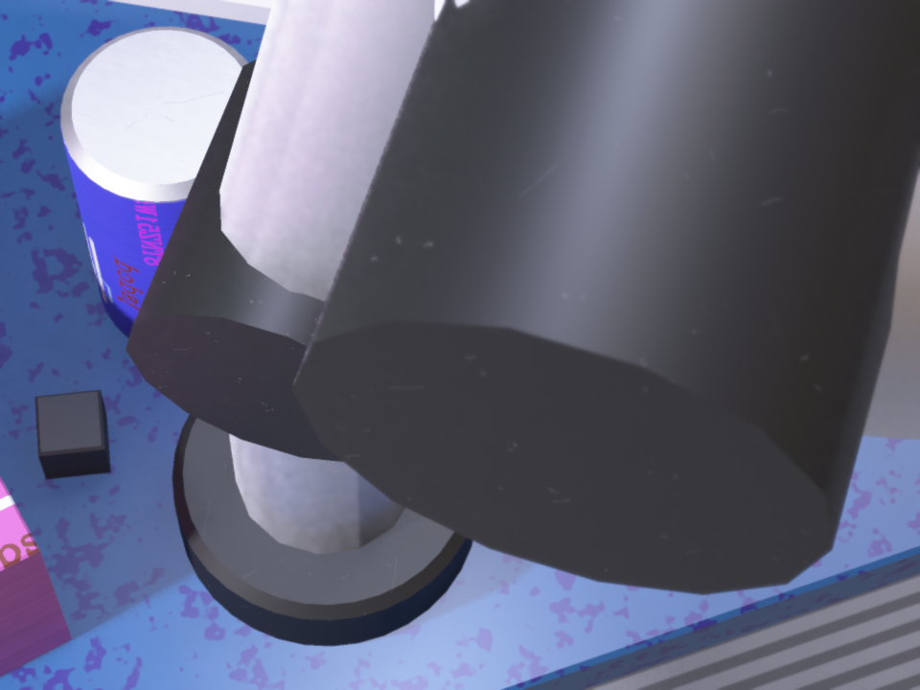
the cube near [72, 434] camera distance (cm) = 81.0
farther one between pixel [543, 220] and pixel [366, 642] = pixel [366, 642]
pixel [352, 293] z distance from camera (cm) = 32.1
